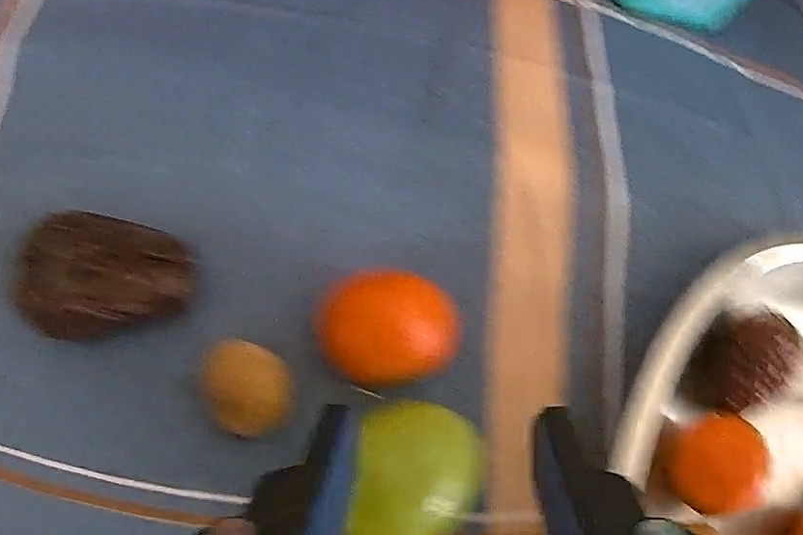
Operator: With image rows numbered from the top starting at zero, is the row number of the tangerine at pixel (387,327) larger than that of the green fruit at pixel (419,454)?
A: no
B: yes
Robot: A
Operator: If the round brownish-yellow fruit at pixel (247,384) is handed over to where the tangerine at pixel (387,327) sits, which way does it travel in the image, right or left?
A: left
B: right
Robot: B
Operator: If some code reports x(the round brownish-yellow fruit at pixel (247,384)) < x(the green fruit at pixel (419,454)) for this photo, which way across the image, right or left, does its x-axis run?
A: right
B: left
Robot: A
